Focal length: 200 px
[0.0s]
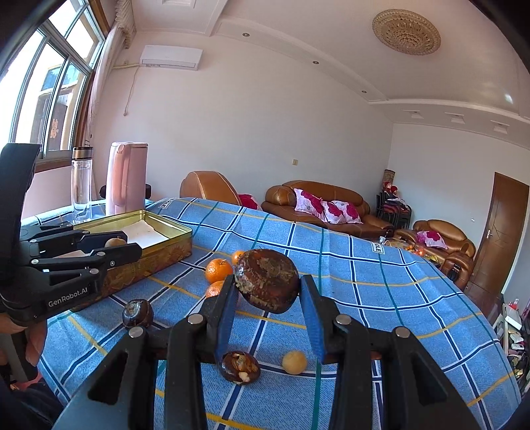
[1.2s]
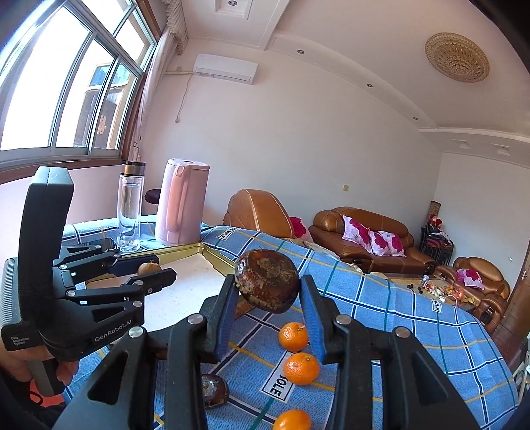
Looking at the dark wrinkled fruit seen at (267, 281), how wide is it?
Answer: ~3.8 cm
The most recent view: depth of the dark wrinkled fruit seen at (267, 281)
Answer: ~10.6 cm
